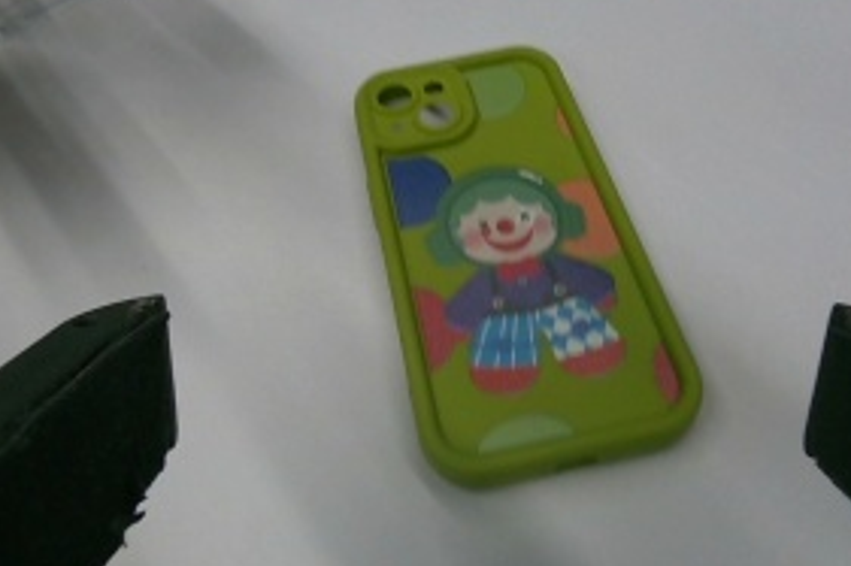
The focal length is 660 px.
distance from camera to the phone case? Tell me briefly.
The range from the camera to the phone case is 176 millimeters.

How much is the width of the phone case? Tell me briefly.
From the image, the width of the phone case is estimated at 73 millimeters.

